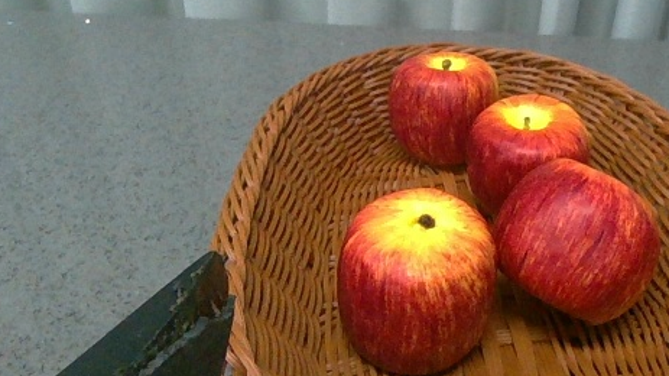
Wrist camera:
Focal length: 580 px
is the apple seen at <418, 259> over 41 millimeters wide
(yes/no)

Yes

